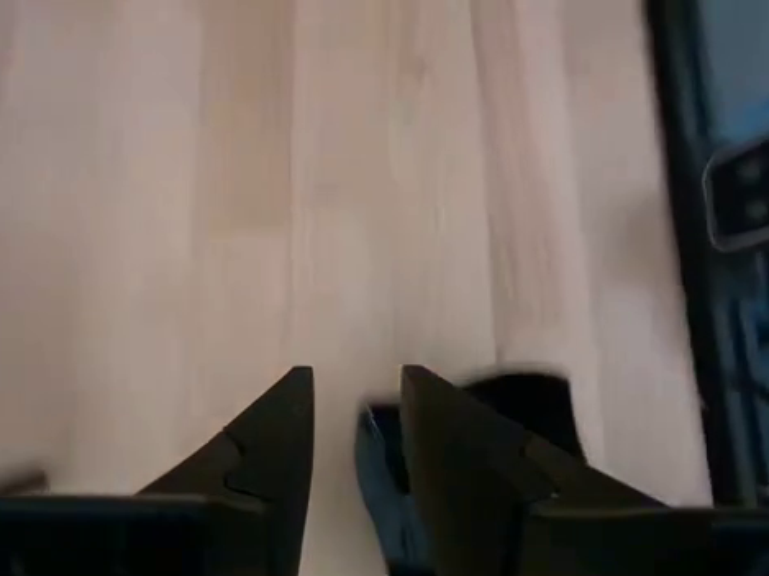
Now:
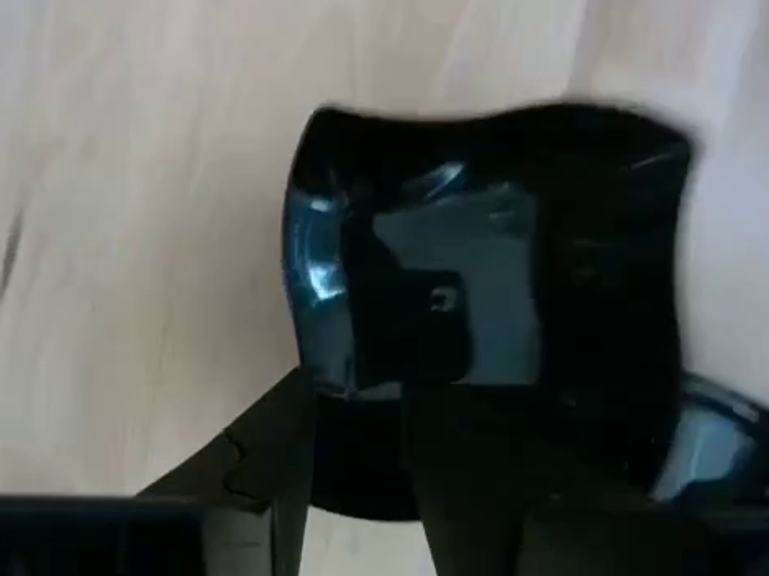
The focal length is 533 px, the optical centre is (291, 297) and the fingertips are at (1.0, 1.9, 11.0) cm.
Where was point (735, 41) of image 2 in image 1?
[583, 304]
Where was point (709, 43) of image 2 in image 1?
[569, 307]
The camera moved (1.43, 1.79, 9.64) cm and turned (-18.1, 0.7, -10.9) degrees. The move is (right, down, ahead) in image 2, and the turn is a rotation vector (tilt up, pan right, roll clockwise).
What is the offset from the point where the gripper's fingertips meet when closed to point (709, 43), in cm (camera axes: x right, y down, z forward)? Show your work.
Match in image 1: (569, 307)
Lens distortion: small
With the camera's turn undone = (569, 307) rotated by (18.1, -0.7, 10.9) degrees = (578, 190)
Disparity in y = 190 - 43 = 147 px
Pixels from centre = 190 - 297 = -107 px
Depth = (focal length × move down - pixels from centre × move ahead) / disparity = (533 × 1.79 - (-107) × 9.64) / 147 = (954.07 - (-1031.48)) / 147 = 1985.55 / 147 = 13.5 cm
Right of the camera = (x - centre x) × depth / focal length = (709 - 291) × 13.5 / 533 = 10.6 cm
Down from the camera = (y - centre y) × depth / focal length = (43 - 297) × 13.5 / 533 = -6.4 cm
Offset = (right, down, depth) - fingertips = (10.6, -6.4, 13.5) - (1.0, 1.9, 11.0) = (9.6, -8.3, 2.5) cm
Would the fingertips close on that exact spot? no
